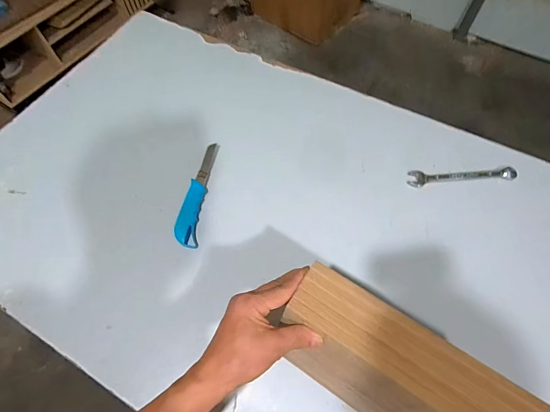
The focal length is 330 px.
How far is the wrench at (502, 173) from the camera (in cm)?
61.5
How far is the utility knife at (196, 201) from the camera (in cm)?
59.8
